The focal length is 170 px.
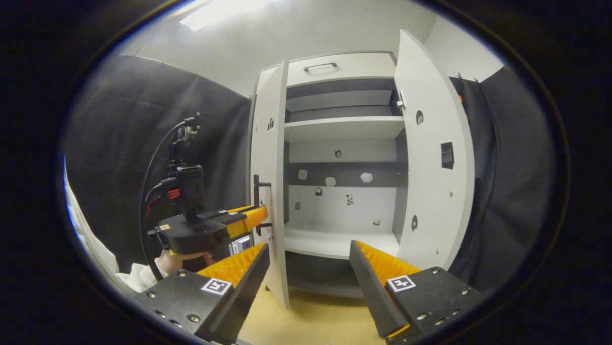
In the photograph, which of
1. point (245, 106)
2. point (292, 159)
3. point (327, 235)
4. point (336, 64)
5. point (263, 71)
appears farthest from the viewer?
point (245, 106)

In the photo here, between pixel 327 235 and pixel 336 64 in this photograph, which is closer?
pixel 336 64

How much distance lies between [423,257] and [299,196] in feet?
2.140

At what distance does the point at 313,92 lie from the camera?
0.498m

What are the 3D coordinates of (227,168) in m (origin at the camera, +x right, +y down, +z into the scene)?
(-0.510, -0.033, 0.962)

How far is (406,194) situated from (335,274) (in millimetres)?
449

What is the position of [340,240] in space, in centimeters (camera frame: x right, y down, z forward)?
(13.2, 29.4, 55.5)

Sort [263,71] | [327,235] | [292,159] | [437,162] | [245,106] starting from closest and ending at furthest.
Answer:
[437,162], [263,71], [327,235], [292,159], [245,106]

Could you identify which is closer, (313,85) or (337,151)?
(313,85)

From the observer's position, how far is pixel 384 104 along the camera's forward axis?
571mm

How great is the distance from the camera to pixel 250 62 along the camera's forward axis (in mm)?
1283

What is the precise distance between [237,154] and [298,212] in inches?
24.50

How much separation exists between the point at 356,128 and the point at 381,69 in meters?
0.233

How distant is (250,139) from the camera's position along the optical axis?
0.482 meters

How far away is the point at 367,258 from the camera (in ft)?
0.345

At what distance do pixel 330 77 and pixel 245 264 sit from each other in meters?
0.509

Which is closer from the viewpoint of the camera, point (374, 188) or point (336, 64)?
point (336, 64)

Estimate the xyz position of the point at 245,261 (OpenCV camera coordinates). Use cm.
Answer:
(-4.8, 7.9, 10.3)

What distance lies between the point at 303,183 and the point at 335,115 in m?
0.399

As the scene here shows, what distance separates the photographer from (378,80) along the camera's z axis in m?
0.368

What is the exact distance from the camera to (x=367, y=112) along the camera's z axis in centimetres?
63.0

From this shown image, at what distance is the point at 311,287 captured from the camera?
0.458 metres

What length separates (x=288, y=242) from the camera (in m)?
0.552
